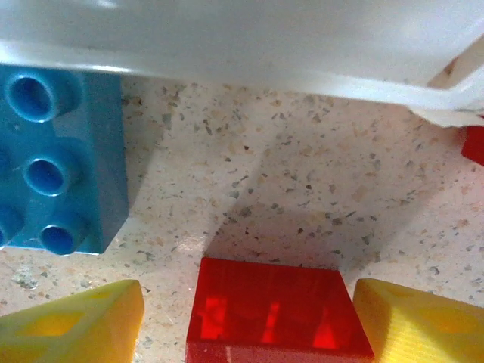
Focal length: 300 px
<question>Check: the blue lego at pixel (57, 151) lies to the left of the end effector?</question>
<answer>Yes.</answer>
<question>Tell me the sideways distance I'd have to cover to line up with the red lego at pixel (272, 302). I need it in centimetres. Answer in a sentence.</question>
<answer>The left/right displacement of the red lego at pixel (272, 302) relative to the tool tip is 0.7cm right.</answer>
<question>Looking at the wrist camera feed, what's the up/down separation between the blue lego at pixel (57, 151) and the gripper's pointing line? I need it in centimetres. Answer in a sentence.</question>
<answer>To line the gripper up with the blue lego at pixel (57, 151) in its own frame, it must move 5.1cm up.</answer>
